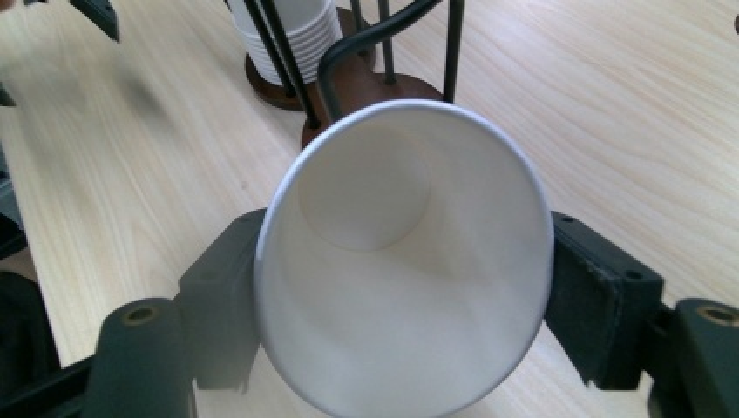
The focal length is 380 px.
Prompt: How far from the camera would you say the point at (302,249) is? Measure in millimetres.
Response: 123 mm

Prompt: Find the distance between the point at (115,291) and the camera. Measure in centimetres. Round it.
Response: 25 cm

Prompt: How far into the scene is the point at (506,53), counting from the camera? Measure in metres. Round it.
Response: 0.29 m

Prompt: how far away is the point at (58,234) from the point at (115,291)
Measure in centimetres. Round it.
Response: 7 cm

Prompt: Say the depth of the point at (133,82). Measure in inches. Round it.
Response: 13 in

